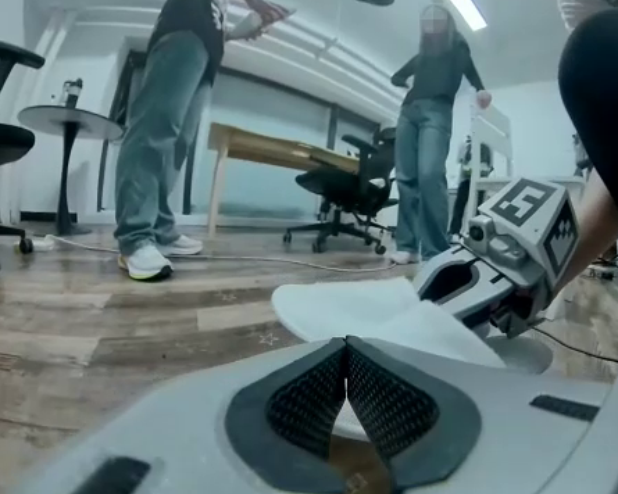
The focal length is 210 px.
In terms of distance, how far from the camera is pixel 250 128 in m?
2.22

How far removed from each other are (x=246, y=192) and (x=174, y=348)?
90.77 inches

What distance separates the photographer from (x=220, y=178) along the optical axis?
1.33m

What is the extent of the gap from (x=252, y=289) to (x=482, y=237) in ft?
1.84

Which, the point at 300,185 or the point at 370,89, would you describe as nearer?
the point at 300,185

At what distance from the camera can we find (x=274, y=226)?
2.42 m

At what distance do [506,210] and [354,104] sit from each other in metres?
3.10

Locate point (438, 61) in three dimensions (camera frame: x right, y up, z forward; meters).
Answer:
(0.617, 0.936, 0.711)

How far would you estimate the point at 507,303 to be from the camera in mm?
148

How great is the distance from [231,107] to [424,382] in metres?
2.75

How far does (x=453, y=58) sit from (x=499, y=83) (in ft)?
9.29

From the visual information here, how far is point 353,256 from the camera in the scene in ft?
3.82

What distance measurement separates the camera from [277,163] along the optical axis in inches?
74.28

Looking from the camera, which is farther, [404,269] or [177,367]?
[404,269]

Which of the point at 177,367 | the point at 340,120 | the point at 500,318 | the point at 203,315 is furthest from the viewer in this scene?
the point at 340,120

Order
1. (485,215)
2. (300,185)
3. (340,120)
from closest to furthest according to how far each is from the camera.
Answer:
(485,215) < (300,185) < (340,120)

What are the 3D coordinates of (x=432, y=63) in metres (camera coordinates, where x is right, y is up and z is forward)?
(0.595, 0.937, 0.731)

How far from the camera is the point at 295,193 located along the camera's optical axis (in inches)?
105.76

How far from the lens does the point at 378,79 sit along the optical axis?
2.07 meters

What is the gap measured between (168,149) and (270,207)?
1979 millimetres

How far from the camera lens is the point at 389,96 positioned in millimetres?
2371

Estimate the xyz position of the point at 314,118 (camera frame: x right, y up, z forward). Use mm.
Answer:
(39, 1711, 2535)

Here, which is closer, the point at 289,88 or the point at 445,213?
the point at 445,213
